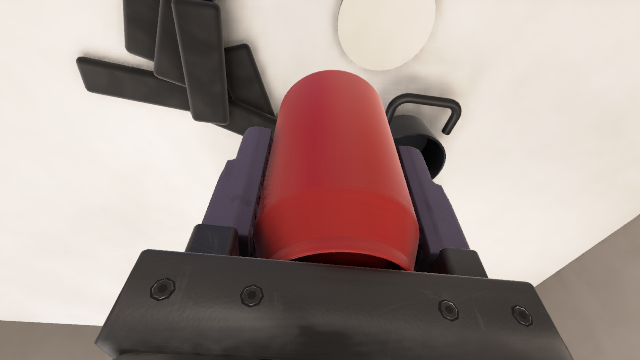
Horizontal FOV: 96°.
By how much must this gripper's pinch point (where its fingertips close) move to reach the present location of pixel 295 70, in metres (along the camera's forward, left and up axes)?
(0.178, 0.030, 0.113)

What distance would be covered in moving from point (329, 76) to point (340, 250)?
3.19 inches

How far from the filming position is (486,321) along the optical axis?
63 mm

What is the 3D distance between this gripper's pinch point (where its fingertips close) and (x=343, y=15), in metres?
0.200

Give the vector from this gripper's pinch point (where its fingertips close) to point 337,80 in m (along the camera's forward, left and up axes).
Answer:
(-0.014, -0.003, 0.036)

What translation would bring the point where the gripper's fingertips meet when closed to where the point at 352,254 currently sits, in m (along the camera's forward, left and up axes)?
(-0.060, -0.004, -0.023)

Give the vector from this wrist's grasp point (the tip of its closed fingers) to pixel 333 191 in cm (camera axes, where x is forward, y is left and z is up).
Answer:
(-5.8, 0.1, -0.7)

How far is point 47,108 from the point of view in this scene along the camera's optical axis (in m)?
0.343

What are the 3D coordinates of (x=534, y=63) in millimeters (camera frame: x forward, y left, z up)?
(303, -226, 123)

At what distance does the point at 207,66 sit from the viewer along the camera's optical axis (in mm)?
271

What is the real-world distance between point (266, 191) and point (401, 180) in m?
0.042

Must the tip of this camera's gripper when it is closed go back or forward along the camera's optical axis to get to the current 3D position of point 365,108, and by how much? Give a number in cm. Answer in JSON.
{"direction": "back", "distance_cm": 2.4}

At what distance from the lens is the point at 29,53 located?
0.979ft

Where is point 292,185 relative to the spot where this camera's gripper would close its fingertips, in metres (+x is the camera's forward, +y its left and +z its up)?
(-0.053, 0.011, -0.006)

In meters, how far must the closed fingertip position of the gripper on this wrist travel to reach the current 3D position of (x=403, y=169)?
0.035

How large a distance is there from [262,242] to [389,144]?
0.177 ft

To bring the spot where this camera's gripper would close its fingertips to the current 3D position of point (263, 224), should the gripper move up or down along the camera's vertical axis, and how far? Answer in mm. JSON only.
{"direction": "down", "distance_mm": 17}

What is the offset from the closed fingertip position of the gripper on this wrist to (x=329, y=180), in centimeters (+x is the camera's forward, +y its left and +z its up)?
(-5.6, 0.1, -0.5)

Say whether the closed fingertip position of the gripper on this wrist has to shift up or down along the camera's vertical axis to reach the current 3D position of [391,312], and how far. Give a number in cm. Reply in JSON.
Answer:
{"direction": "down", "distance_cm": 3.3}

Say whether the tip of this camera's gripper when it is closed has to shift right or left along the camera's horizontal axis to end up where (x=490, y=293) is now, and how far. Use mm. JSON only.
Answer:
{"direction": "right", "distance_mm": 37}
